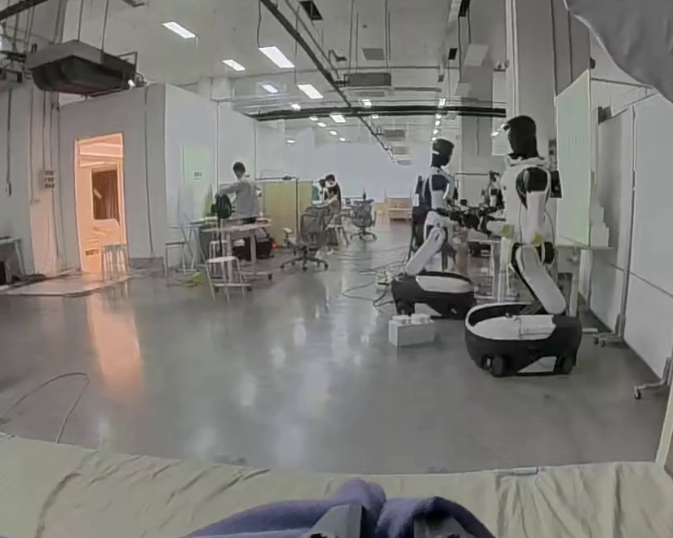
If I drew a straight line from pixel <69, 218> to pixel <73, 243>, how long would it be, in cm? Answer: about 43.5 cm
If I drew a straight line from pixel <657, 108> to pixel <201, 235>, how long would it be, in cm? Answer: about 619.3 cm
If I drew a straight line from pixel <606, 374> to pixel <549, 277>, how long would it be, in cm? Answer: about 74.3 cm
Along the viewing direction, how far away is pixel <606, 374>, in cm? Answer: about 253.8 cm
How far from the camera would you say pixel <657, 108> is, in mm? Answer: about 2335 mm
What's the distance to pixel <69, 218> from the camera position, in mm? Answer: about 7105 mm
